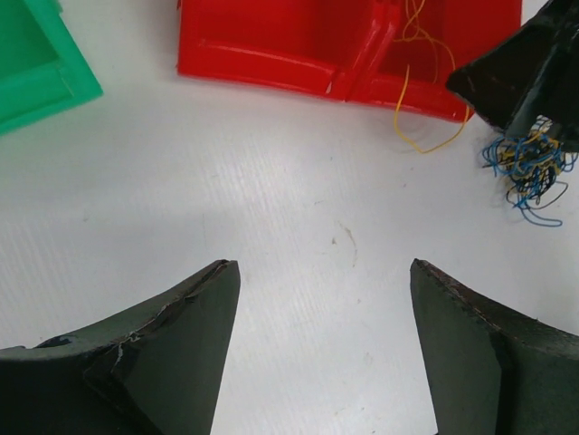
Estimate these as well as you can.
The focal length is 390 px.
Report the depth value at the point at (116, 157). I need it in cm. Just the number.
28.0

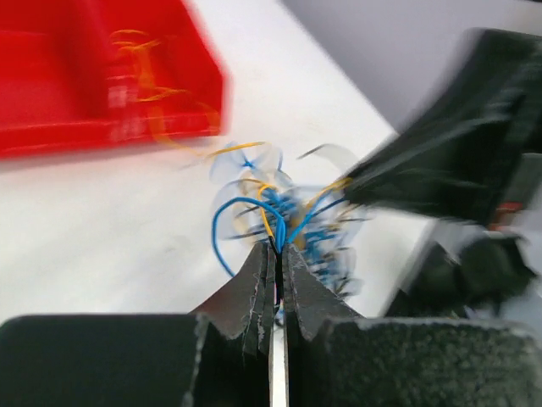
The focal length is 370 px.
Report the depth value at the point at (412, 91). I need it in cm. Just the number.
69.3

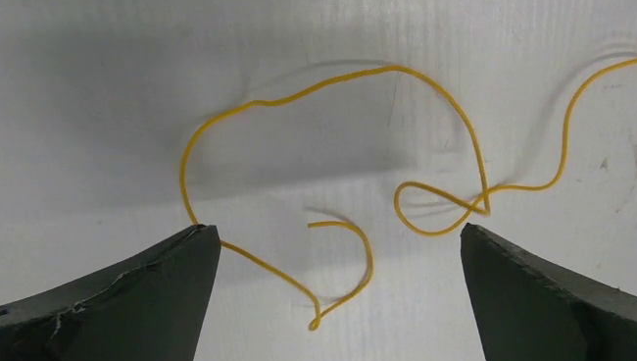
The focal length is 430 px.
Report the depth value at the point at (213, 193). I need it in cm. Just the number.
17.6

